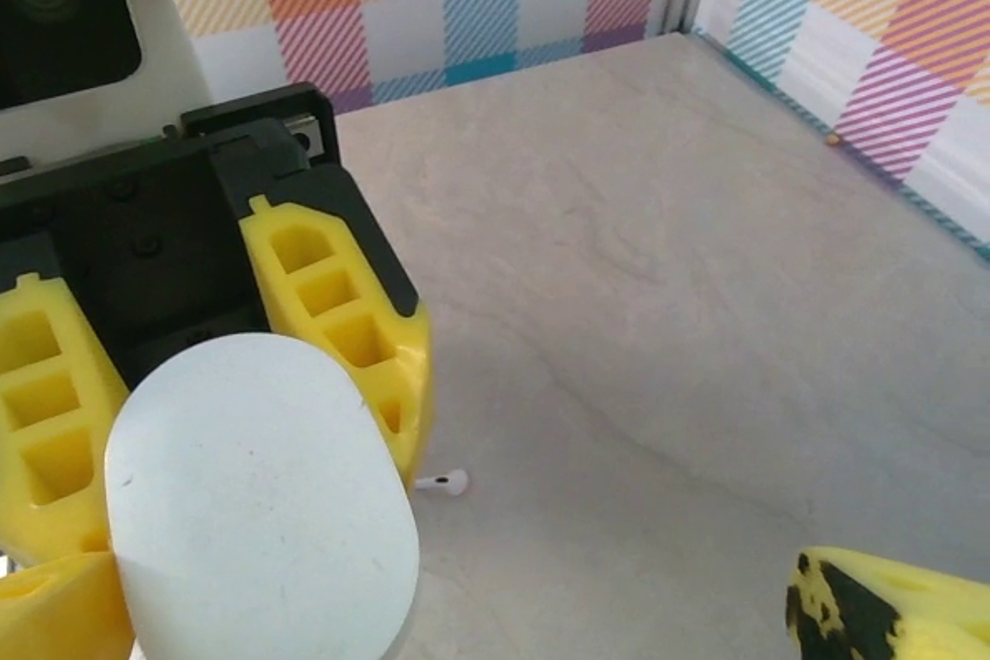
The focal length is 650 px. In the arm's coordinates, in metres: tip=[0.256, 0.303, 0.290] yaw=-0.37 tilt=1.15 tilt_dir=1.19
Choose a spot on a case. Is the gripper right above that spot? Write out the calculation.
Case: at (258, 521)
Spot straight below the gripper: below the image
Gap right in the image ~ -0.028 m
Gap up in the image ~ 0.005 m
Image right, in the arm's axes = (cos(yaw), sin(yaw)) = (cos(-0.37), sin(-0.37)) = (0.932, -0.362)
Image up, in the arm's axes = (-sin(yaw), cos(yaw)) = (0.362, 0.932)
Move = gap right * image right + gap up * image up = -0.028 * (0.932, -0.362) + 0.005 * (0.362, 0.932) = (-0.024, 0.015) m
Target = tip + move = (0.256, 0.303) + (-0.024, 0.015) = (0.232, 0.318) m
Distance to move = sqrt((-0.024)**2 + 0.015**2) = 0.028 m
Lined up (within 0.02 m)? 0.028 >= 0.02, so no
